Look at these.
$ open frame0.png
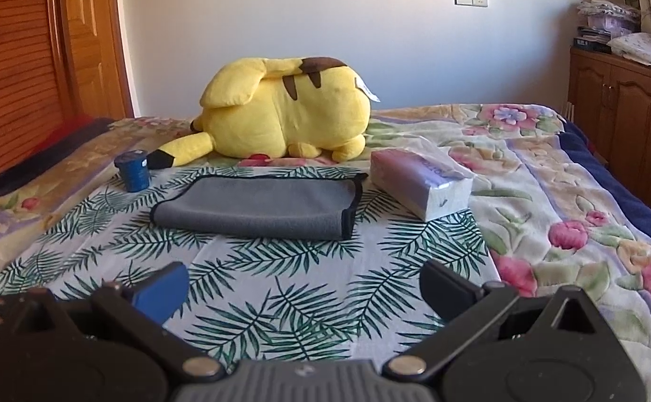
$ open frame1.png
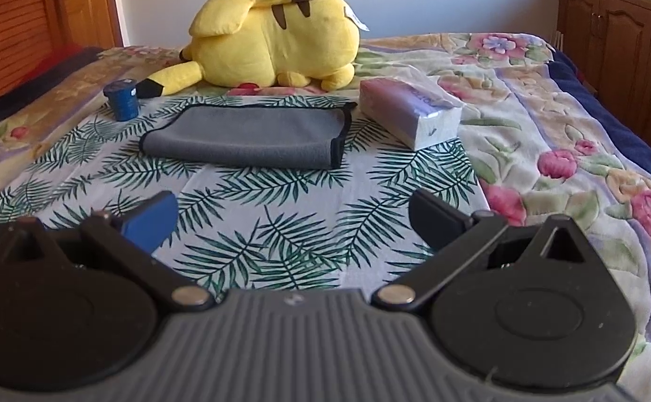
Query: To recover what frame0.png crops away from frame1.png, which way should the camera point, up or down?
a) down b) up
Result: a)
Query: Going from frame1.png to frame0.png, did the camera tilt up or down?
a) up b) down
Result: a)
